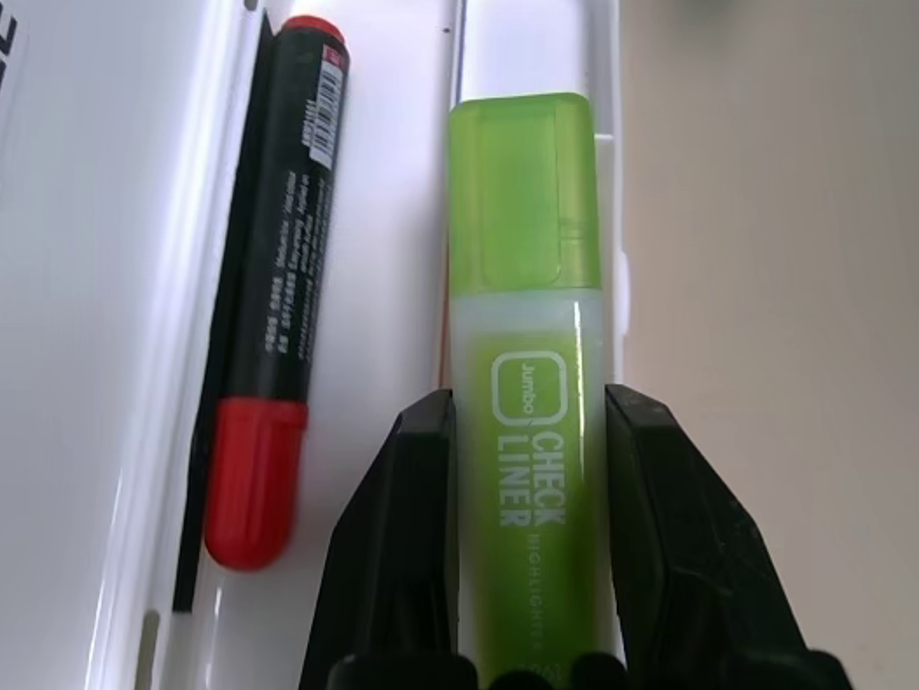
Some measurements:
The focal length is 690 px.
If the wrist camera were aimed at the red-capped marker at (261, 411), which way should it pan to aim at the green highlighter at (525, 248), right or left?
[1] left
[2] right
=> 2
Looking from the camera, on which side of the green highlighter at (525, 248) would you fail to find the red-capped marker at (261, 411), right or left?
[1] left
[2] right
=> 2
